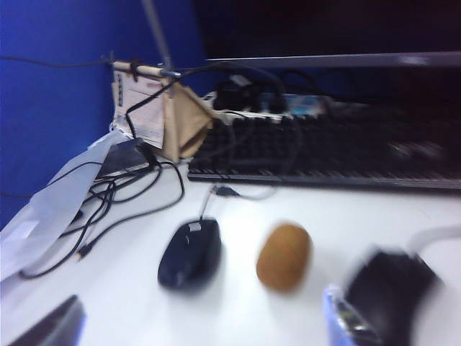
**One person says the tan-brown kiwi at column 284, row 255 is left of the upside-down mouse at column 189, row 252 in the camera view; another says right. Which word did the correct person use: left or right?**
right

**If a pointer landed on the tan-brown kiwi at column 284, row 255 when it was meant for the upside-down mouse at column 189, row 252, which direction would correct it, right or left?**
left

